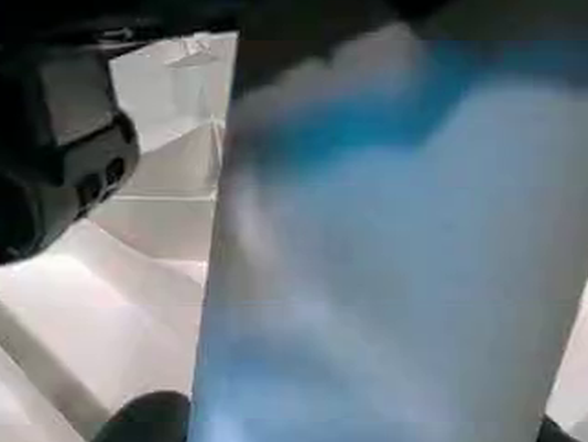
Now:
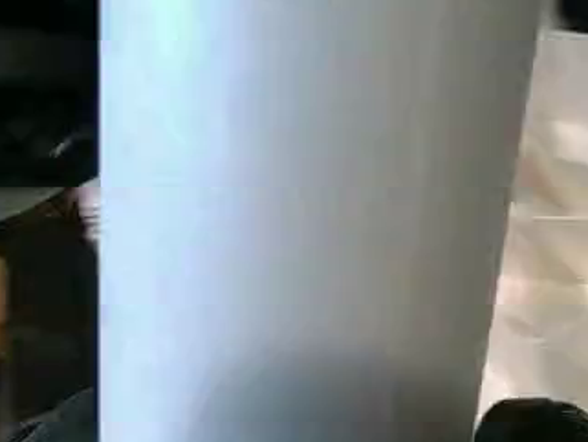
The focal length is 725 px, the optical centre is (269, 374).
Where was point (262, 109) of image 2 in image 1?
out of view
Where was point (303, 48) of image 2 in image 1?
out of view
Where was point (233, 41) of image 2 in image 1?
out of view
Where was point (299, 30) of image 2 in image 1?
out of view
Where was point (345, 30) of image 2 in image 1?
out of view
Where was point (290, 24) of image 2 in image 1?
out of view
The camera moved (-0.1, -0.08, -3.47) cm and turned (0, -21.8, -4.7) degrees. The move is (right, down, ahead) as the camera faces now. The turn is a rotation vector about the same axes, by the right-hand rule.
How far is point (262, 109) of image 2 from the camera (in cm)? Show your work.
Match in image 1: out of view, so can't triangulate
Depth by eye ≈ 6.1 cm
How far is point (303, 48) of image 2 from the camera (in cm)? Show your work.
Match in image 1: out of view, so can't triangulate
Depth by eye ≈ 6.0 cm
